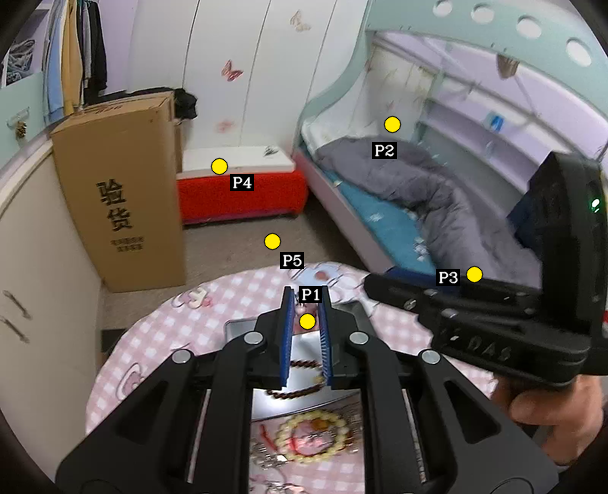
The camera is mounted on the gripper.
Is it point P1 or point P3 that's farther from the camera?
It's point P3.

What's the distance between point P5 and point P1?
Straight line: 127.9cm.

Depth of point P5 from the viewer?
138.5cm or so.

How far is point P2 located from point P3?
My estimate is 151.7cm.

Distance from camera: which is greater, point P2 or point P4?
Probably point P2.

